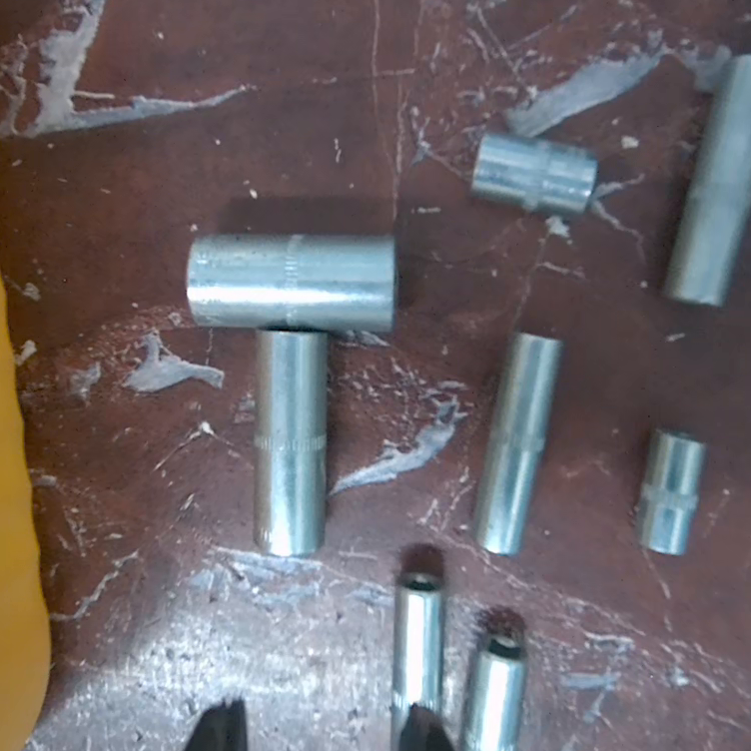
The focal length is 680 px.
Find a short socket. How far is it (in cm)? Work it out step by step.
Location: (672, 484)
Edge pixels: (656, 552), (684, 436)
Apparent span = sqrt((684 - 656)^2 + (552 - 436)^2) = 119 px
Physical span ≈ 2.4 cm
Depth = focal length * physical span / apparent span = 680 * 2.4 / 119 = 13.7 cm
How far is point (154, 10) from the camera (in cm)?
16.5
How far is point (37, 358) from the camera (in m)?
0.18
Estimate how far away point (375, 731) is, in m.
0.17
